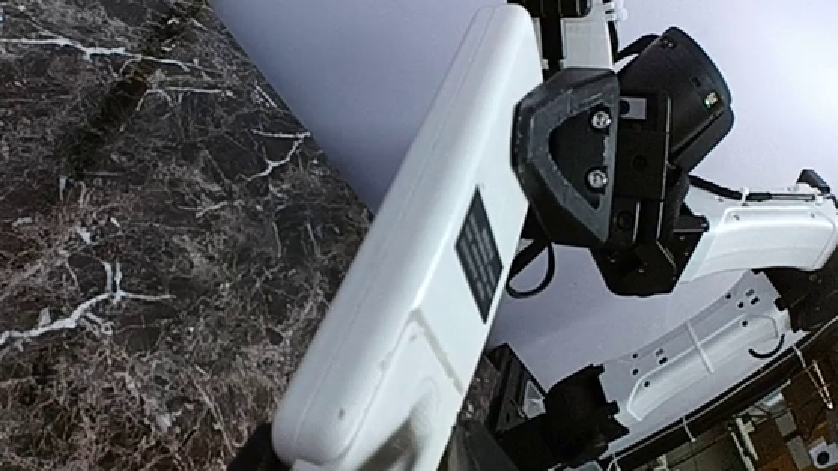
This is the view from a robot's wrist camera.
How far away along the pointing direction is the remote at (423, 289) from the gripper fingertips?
1.1 cm

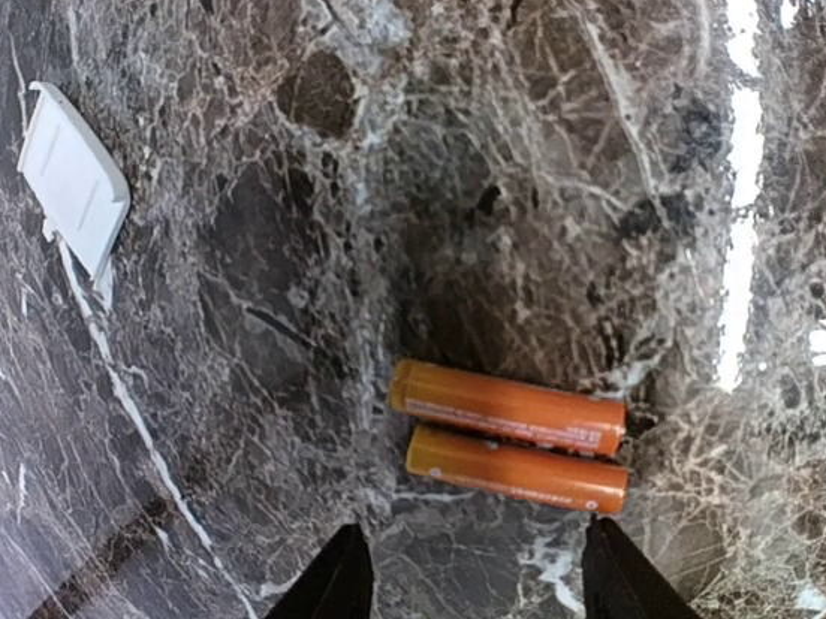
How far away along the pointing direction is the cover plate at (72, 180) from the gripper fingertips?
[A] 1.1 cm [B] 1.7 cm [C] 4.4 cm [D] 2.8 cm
C

